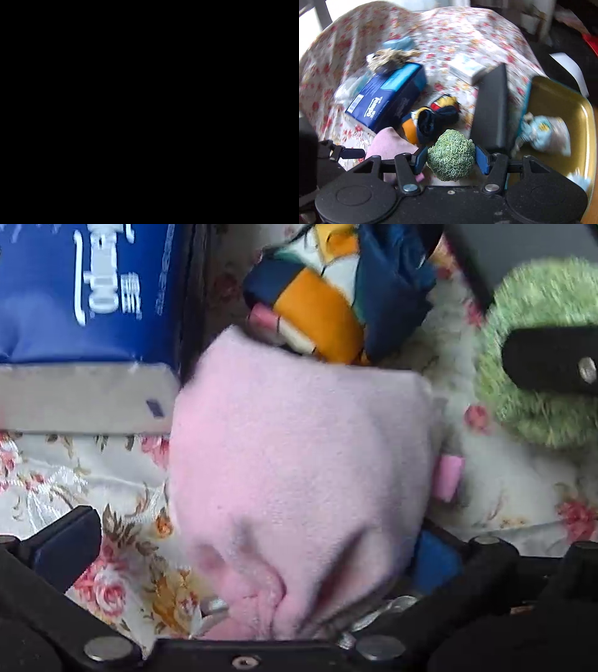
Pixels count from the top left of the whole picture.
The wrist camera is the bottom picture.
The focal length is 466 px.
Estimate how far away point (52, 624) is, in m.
0.064
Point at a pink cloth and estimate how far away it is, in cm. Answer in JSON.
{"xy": [293, 459], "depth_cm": 11.6}
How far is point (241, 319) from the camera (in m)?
0.196
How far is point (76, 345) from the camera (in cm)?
12.4
